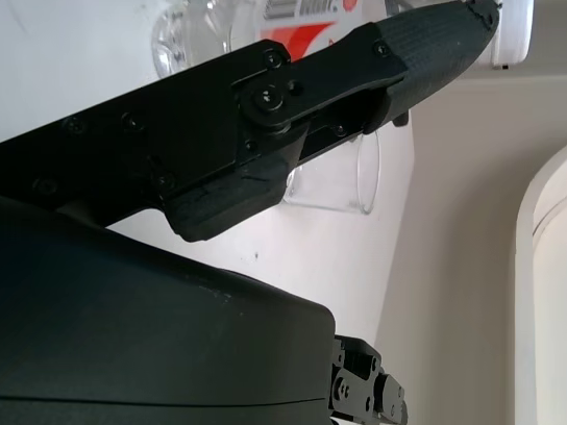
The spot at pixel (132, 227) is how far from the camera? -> roughly 209 mm
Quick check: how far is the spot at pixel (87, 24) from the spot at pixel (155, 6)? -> roughly 44 mm
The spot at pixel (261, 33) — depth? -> roughly 184 mm
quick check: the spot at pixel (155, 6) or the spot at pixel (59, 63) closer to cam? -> the spot at pixel (59, 63)
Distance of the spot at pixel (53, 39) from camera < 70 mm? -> no
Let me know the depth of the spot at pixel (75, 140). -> roughly 72 mm
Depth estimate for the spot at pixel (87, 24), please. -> roughly 177 mm
